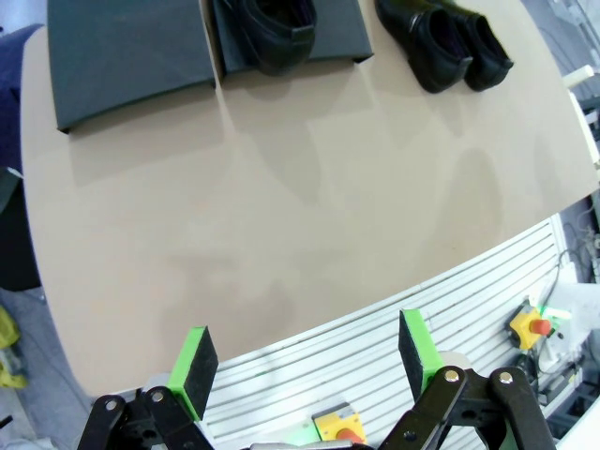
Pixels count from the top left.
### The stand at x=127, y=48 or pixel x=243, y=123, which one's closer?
stand at x=127, y=48

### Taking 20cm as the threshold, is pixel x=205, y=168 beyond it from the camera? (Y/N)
Y

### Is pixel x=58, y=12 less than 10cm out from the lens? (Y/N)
N

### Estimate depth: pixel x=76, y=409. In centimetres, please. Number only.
111.3

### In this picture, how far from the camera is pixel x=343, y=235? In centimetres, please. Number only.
47.0

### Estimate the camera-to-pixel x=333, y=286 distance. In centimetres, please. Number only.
46.0

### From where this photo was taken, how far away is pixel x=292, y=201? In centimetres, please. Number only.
45.9

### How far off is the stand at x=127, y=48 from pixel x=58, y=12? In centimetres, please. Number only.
13.2

